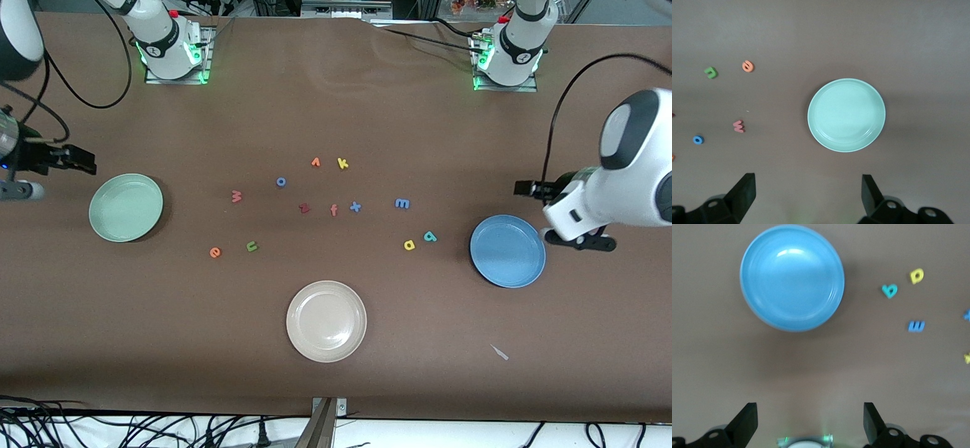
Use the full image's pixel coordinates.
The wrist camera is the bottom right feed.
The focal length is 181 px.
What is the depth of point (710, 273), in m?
0.352
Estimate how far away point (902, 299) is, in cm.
39.8
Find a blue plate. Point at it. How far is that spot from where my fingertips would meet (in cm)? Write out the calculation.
Where the fingertips would meet: at (811, 406), depth ≈ 16.4 cm
Blue plate: at (792, 278), depth ≈ 35.9 cm
Forward = object depth − fingertip depth = 35.9 − 16.4 = 19.5 cm
Right of the fingertips ≈ -5.0 cm
Down from the fingertips ≈ -18.1 cm
Total distance = √(forward² + right² + down²) = √(19.5² + (-5.0)² + (-18.1)²) = 27.1 cm
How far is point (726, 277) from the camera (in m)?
0.358
